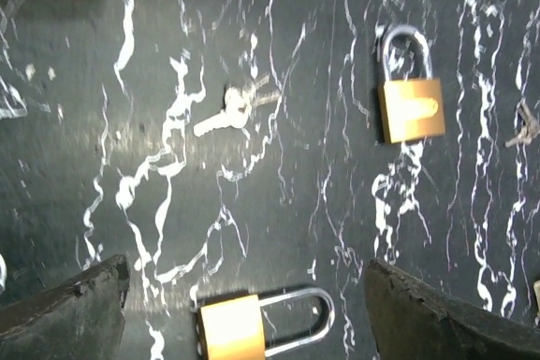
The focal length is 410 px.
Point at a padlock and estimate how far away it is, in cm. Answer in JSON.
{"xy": [410, 97], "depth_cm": 35.0}
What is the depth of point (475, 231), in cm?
41.5
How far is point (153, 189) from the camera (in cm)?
27.8
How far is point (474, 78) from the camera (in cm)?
40.4
